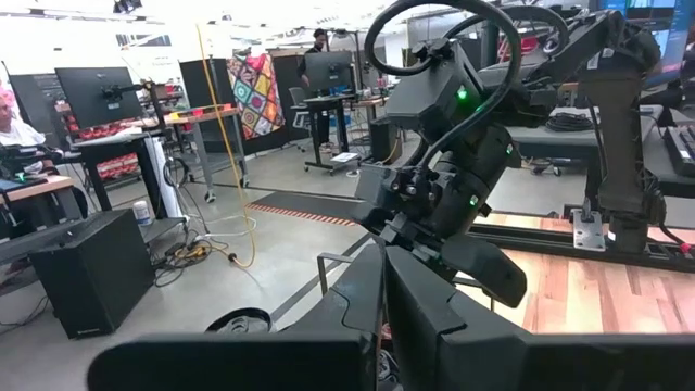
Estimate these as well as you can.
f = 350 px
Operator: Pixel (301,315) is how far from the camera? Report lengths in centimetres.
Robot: 197.9 centimetres
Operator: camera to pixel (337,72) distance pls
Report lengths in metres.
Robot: 4.445 metres
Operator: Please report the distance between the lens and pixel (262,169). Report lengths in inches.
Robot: 205.1 inches
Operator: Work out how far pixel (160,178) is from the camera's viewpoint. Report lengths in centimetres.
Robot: 315.0 centimetres
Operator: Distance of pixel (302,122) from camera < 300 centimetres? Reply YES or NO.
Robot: NO
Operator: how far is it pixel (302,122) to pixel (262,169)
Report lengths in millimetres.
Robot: 1348 millimetres
